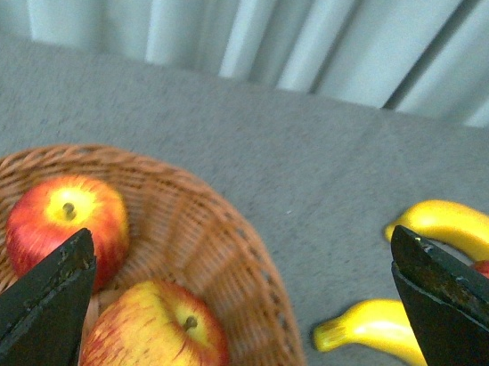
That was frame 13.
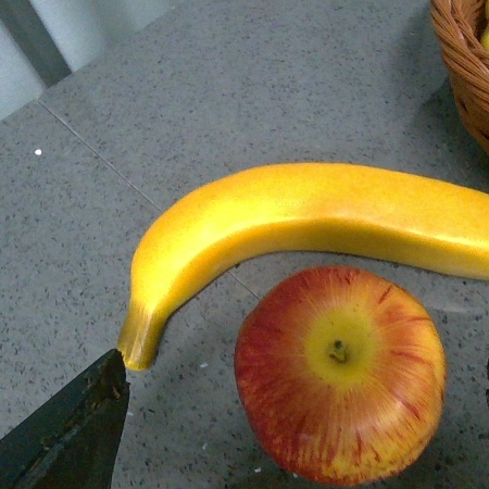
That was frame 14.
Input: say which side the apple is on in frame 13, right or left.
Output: Left
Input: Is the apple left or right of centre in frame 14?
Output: Right
